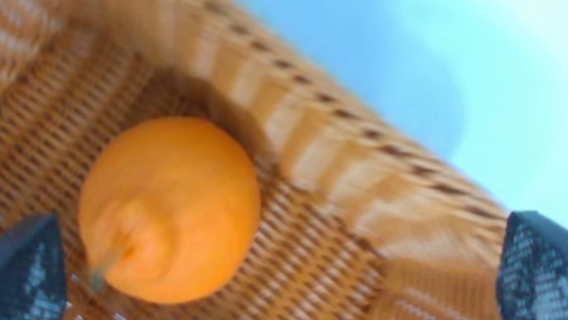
Input: Is the gap between the fingertips and the orange @ (171, 208) smaller than 5 centimetres?
Output: no
